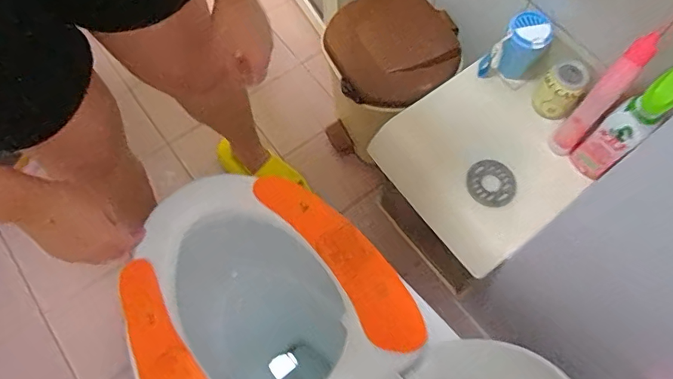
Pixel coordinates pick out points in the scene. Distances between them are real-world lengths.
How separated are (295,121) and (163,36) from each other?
0.562m

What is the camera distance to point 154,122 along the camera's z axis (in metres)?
1.229

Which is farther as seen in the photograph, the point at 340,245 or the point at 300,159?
the point at 300,159

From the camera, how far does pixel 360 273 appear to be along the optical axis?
2.199 ft

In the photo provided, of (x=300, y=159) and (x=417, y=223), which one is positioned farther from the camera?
(x=300, y=159)

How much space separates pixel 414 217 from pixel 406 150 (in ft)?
1.063

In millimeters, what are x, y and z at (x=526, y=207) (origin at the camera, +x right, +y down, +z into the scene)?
(305, 29, 747)

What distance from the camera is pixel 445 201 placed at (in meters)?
0.782

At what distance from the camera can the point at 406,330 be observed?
63.2 cm

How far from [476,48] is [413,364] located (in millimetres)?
624

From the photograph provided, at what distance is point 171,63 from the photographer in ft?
2.348

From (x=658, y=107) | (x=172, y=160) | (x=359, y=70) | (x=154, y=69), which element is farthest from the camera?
(x=172, y=160)

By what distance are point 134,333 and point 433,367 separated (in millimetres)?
394

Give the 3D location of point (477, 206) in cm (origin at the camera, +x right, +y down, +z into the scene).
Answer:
(23.0, 2.8, 76.4)

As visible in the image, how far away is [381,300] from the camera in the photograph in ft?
2.143

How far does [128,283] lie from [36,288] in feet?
1.889

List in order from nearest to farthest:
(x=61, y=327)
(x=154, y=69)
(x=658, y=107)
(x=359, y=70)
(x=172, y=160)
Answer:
(x=658, y=107), (x=154, y=69), (x=359, y=70), (x=61, y=327), (x=172, y=160)

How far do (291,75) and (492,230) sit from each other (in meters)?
0.728

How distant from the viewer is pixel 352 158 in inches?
46.32

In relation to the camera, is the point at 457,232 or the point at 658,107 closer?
the point at 658,107

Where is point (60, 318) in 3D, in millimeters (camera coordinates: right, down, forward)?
(-602, 282, 1090)

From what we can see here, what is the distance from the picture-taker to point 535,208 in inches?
29.16

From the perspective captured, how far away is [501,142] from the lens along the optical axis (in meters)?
0.804
